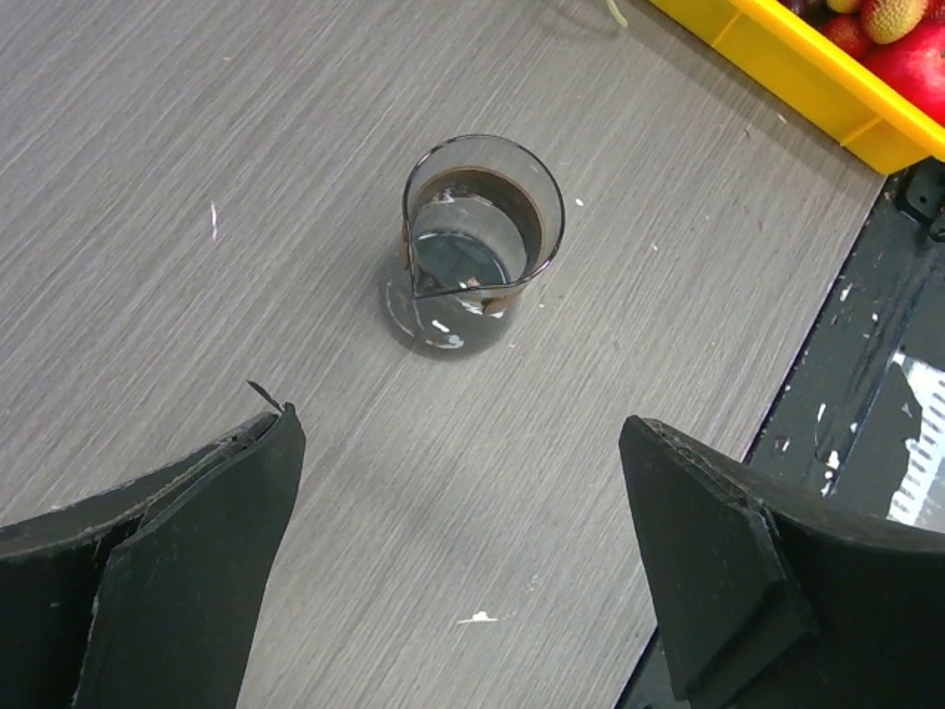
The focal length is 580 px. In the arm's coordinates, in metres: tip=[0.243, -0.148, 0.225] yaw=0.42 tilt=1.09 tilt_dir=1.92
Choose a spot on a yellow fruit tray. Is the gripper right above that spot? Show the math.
Yellow fruit tray: pixel (759, 36)
Spot straight below the gripper: (417, 457)
Error right in the picture ≈ 0.230 m
Error up in the picture ≈ 0.288 m
Picture right, in the arm's axes = (cos(yaw), sin(yaw)) = (cos(0.42), sin(0.42)) = (0.913, 0.408)
Picture up, in the arm's axes = (-sin(yaw), cos(yaw)) = (-0.408, 0.913)
Move = error right × picture right + error up × picture up = 0.230 × (0.913, 0.408) + 0.288 × (-0.408, 0.913) = (0.092, 0.357) m
Goal = tip + move = (0.243, -0.148) + (0.092, 0.357) = (0.335, 0.209) m
Length of the move = √(0.092² + 0.357²) = 0.369 m
Lined up (within 0.02 m)? 0.369 ≥ 0.02, so no
